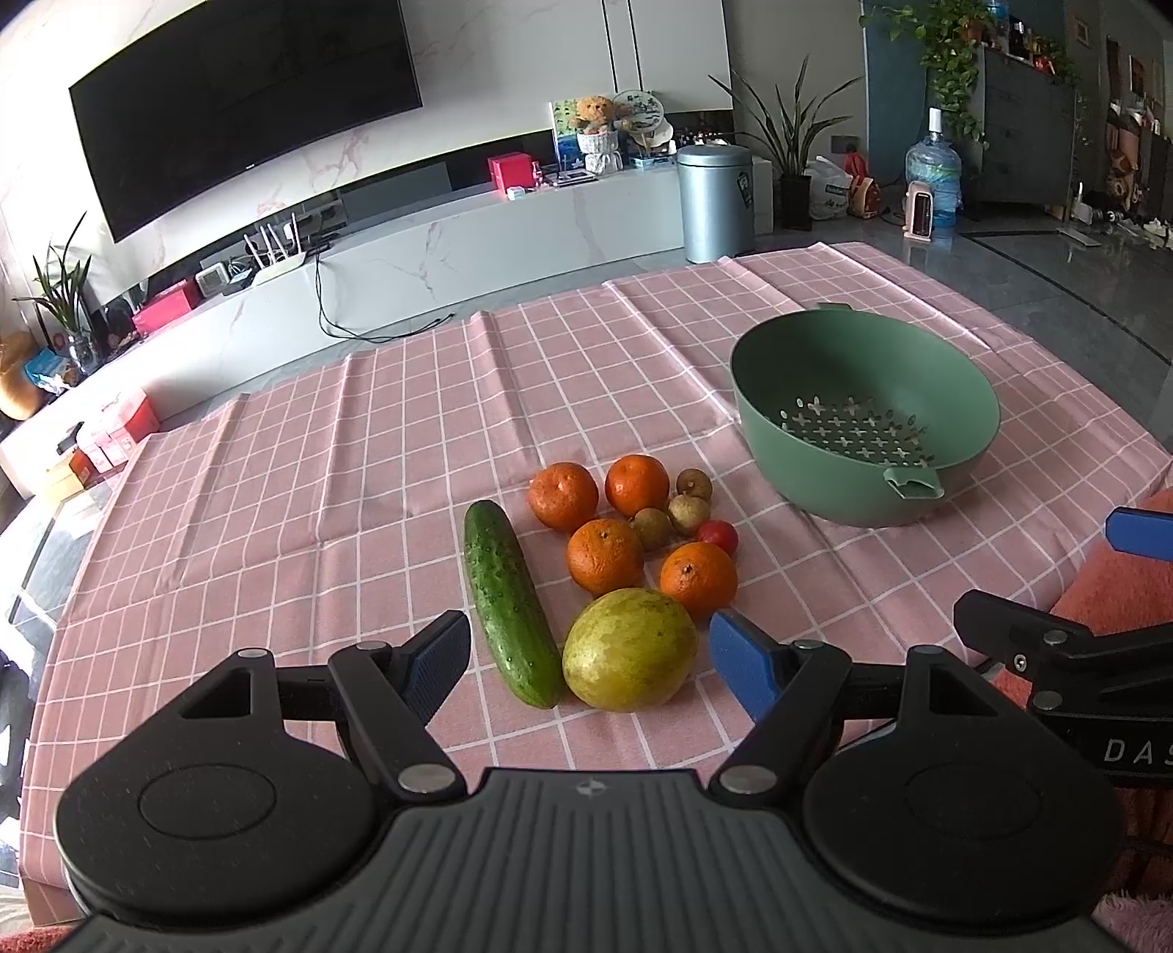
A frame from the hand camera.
In camera depth, does carrying the low white TV cabinet @ (x=440, y=250) to the cucumber take it farther from the lens or closer to the lens? Answer: Closer
Based on the image, is the yellow-green mango more than 6 inches across? Answer: No
So to get the grey bin @ (x=715, y=202) to the yellow-green mango, are we moving it closer to the camera or farther from the camera? Answer: Closer
Is the grey bin @ (x=715, y=202) closer to the camera than the empty green colander? Answer closer if so, farther if not. Answer: Farther
Measured against the grey bin @ (x=715, y=202), does the cucumber sit left or right in the frame? Answer: Left
The small red tomato @ (x=719, y=537) is the goal; which way does the grey bin @ (x=715, y=202) move relative to the camera: farther or closer? Answer: Closer
On the screen, which way vertically is the empty green colander from the cucumber? Up or down? Answer: Up
